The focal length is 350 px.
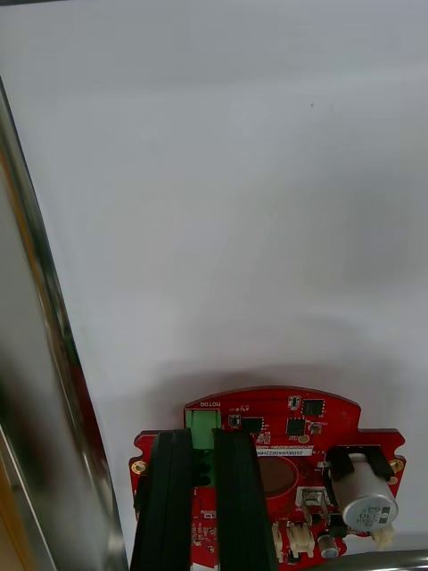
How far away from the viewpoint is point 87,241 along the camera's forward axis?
106mm

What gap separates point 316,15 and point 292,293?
0.250 ft

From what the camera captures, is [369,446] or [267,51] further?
[369,446]

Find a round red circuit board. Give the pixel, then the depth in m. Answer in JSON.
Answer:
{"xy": [304, 438], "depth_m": 0.116}

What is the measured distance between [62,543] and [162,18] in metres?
0.164

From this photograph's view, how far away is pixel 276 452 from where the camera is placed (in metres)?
0.117

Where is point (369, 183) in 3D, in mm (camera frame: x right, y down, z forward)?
(48, -28, 103)

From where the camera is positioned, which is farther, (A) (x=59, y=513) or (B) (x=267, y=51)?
(A) (x=59, y=513)

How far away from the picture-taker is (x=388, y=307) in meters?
0.116

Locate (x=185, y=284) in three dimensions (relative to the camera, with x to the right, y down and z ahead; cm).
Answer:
(-0.6, 0.2, 11.1)

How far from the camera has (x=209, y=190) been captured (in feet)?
0.335

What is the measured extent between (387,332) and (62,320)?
0.356ft

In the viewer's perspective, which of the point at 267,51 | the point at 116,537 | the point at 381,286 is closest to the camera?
the point at 267,51

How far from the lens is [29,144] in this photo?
0.097 m

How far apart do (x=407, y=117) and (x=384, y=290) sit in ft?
0.170

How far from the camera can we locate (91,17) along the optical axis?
0.087 m

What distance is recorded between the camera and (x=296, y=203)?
10.4 cm

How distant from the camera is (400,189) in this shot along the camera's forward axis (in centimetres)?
10.3
